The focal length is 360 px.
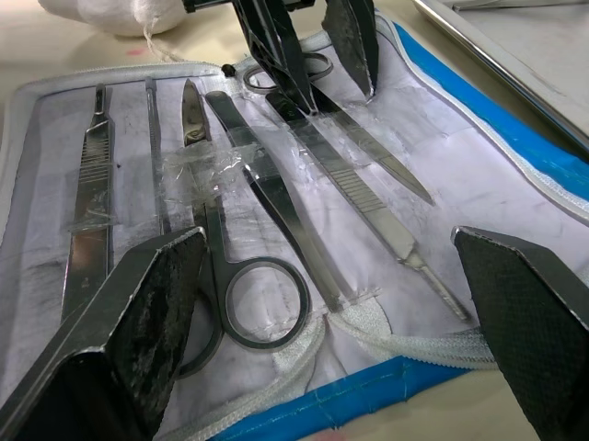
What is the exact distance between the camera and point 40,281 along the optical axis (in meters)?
0.10

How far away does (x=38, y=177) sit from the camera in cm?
12.4

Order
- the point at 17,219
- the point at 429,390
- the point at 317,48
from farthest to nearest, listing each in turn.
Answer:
the point at 317,48 → the point at 17,219 → the point at 429,390

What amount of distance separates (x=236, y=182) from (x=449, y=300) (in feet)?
0.25

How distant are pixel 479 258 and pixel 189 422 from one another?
0.248 ft

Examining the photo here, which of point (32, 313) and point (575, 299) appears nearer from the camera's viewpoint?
point (575, 299)

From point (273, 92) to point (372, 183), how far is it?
6.8cm

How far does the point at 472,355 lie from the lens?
86 mm

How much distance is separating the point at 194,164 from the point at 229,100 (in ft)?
0.15

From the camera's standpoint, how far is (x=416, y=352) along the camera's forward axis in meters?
0.09

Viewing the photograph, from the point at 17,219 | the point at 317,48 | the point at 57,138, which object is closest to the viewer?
the point at 17,219

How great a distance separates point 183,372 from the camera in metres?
0.09

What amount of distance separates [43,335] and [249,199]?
0.07 meters

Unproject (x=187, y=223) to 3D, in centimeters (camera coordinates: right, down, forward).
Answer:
(-3.4, 0.2, 11.3)

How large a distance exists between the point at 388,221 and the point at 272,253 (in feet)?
0.12

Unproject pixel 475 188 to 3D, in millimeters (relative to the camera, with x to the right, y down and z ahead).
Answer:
(59, -9, 118)

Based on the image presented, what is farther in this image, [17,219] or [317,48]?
[317,48]

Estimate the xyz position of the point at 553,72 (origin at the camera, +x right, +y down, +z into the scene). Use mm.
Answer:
(116, -65, 162)

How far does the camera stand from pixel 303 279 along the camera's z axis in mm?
102

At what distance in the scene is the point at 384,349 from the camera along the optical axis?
3.49 inches

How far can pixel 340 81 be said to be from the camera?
165 mm

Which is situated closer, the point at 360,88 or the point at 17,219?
the point at 17,219

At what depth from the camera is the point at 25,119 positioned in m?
0.14
